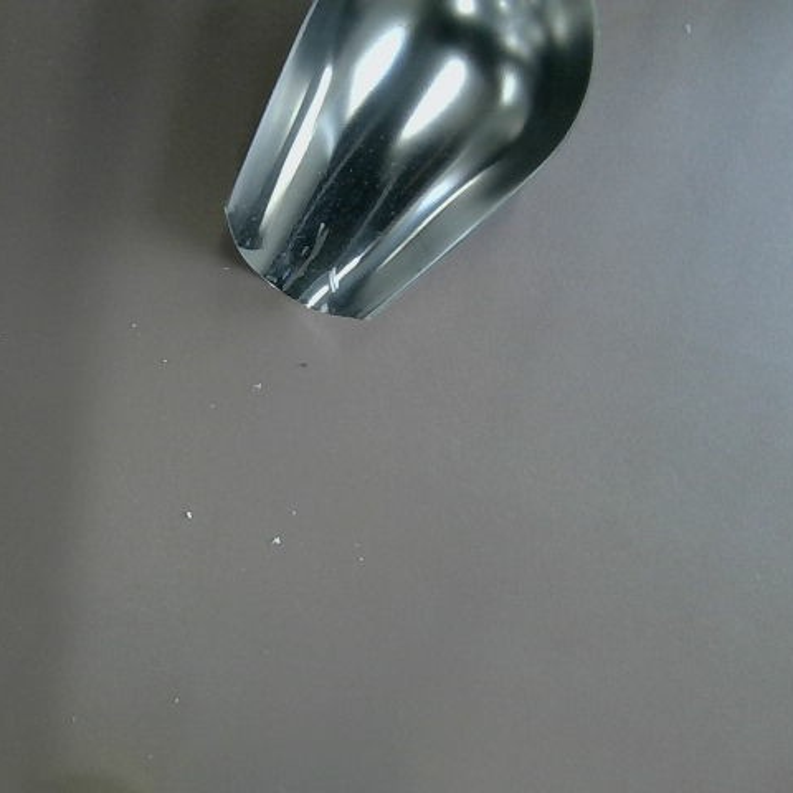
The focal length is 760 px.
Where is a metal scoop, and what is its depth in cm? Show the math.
Position in the image: (412, 111)
Endpoints: (280, 79), (521, 184)
Apparent size = √((521 − 280)² + (184 − 79)²) = 263 px
True size ≈ 9.3 cm
Distance from the camera = focal length × true size ÷ apparent size = 760 × 9.3 ÷ 263 = 26.9 cm
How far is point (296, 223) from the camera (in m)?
0.285
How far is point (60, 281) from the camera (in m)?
0.300
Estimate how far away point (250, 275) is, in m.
0.305
